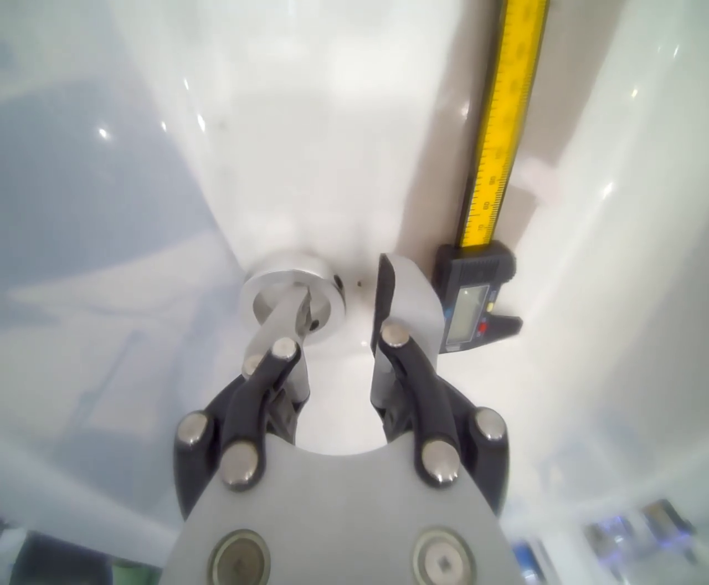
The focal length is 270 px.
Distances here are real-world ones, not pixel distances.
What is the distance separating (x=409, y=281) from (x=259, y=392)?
0.063 m

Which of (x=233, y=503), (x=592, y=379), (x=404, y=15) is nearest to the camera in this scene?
(x=233, y=503)

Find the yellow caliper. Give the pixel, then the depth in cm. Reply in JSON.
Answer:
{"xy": [499, 138], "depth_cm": 9.1}

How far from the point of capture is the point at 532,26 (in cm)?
7.1

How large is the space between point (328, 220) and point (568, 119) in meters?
0.102

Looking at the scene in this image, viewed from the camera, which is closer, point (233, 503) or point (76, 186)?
point (233, 503)

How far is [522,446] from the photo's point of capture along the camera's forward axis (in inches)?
12.73

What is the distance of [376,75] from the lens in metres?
0.084

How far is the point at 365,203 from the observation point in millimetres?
111

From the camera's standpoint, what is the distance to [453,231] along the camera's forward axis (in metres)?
0.121

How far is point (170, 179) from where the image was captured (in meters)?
0.099

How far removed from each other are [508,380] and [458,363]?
6.2 centimetres

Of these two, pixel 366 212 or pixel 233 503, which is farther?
pixel 366 212

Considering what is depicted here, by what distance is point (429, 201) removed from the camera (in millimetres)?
112

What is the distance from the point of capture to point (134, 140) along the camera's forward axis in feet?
0.293

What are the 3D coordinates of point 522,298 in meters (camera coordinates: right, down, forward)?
(0.105, 0.009, 0.155)

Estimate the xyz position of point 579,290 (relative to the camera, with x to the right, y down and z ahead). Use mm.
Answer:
(143, 3, 155)

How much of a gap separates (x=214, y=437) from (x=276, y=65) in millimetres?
109
